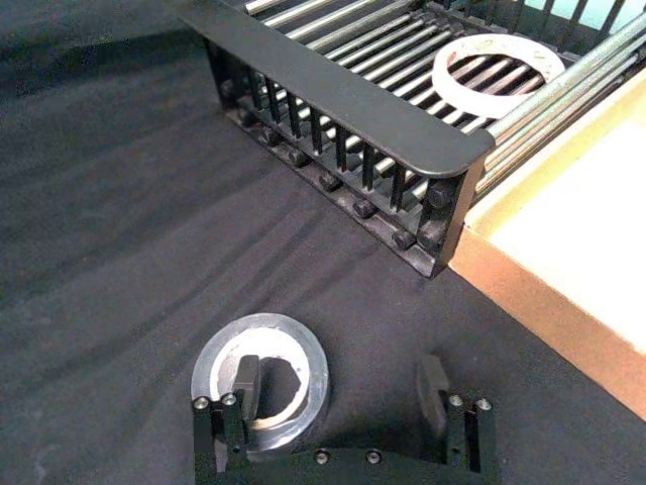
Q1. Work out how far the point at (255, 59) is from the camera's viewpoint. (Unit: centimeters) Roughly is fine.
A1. 21 cm.

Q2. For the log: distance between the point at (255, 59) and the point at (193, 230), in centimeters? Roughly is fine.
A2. 11 cm.

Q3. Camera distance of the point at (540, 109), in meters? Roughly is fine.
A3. 0.19 m.

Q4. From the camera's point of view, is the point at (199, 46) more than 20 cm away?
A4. Yep.

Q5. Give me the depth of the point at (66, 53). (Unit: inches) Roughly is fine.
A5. 16 in.

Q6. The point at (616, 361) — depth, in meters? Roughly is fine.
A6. 0.16 m.

